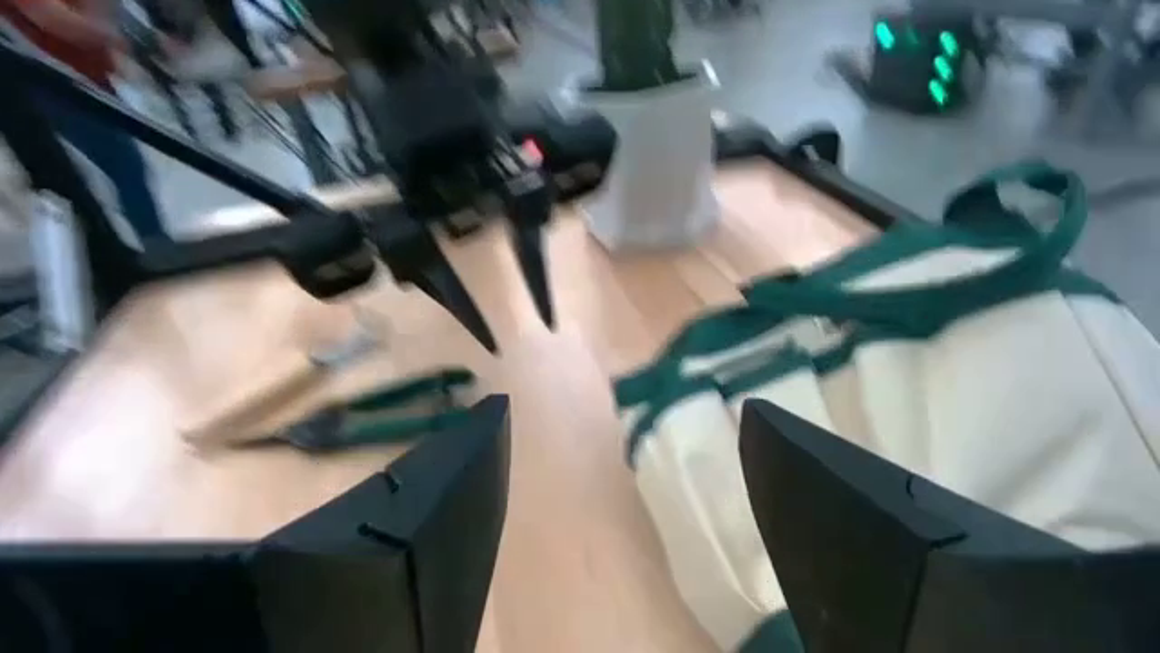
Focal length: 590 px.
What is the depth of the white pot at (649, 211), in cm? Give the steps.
Physical size ≈ 13.5 cm
Edges: (647, 91), (657, 247)
Size in the image = √((657 − 647)² + (247 − 91)²) = 156 px
Depth = focal length × physical size ÷ size in the image = 590 × 13.5 ÷ 156 = 51.1 cm
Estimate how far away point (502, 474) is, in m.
0.096
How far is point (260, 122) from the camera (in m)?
1.819
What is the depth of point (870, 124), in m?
3.142
